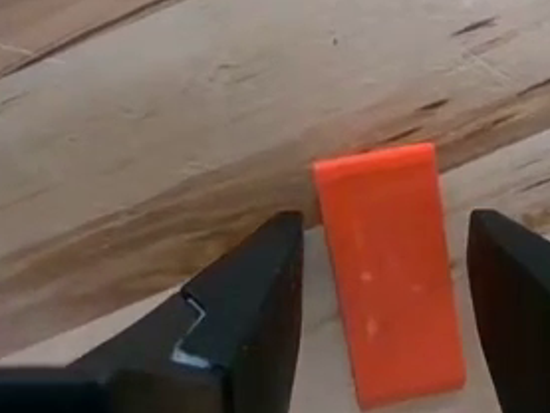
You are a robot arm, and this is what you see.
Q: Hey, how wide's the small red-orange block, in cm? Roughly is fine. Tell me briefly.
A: Approximately 2 centimeters.
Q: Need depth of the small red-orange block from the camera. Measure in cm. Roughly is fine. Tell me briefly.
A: Close to 11 centimeters.
